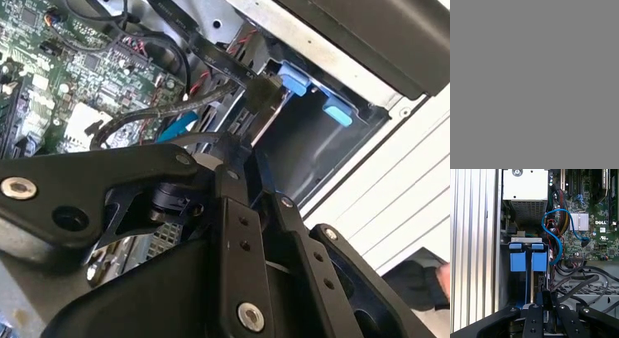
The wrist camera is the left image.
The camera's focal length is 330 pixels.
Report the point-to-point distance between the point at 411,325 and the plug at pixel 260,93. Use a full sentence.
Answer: In the real scene, the point at 411,325 and the plug at pixel 260,93 are separated by 8.8 centimetres, point to point.
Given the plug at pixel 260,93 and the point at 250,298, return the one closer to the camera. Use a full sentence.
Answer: For the plug at pixel 260,93 versus the point at 250,298, closer to the camera is the point at 250,298.
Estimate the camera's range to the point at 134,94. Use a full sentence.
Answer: The distance between the lens and the point at 134,94 is 32.0 centimetres.
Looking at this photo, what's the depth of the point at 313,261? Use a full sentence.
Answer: In this image, the depth of the point at 313,261 is roughly 9.3 centimetres.
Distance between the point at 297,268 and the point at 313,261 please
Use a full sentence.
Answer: The vector from the point at 297,268 to the point at 313,261 has a length of 0.5 centimetres.
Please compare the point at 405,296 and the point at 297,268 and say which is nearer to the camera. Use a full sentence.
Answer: Between the point at 405,296 and the point at 297,268, the one closer to the camera is the point at 297,268.
